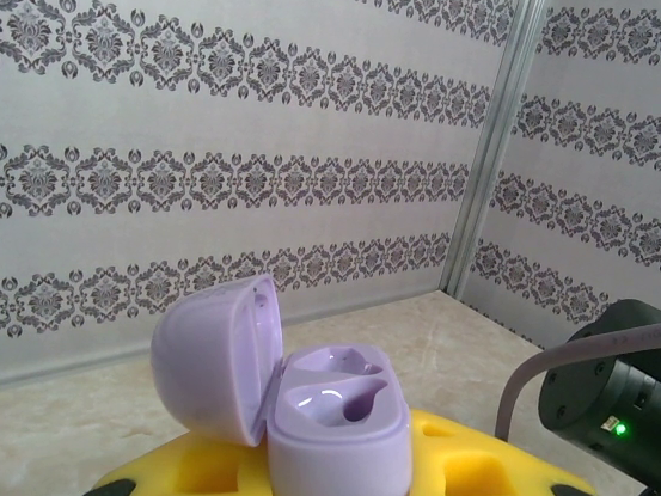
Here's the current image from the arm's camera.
<question>Okay, pixel column 325, row 42 versus the case lid at column 213, row 355: which one's closer to the camera?</question>
<answer>the case lid at column 213, row 355</answer>
<question>depth from camera for the purple charging case at column 337, row 442</question>
<answer>approximately 5.8 cm</answer>
<question>For pixel column 478, row 384 and the green light at column 622, row 429, how much farther from the camera is the first?</question>
<answer>approximately 43.7 cm</answer>
<question>What's the depth of pixel column 428, row 197 in this frame?</question>
<answer>approximately 82.4 cm</answer>
<question>What's the depth to pixel column 323, row 105?</question>
<answer>approximately 62.4 cm</answer>
<question>Where along the depth axis is pixel column 225, row 476, counting from the camera?</question>
<answer>approximately 7.2 cm</answer>
<question>Which of these two is further from the camera: pixel column 268, row 458, pixel column 142, row 251?</question>
<answer>pixel column 142, row 251</answer>
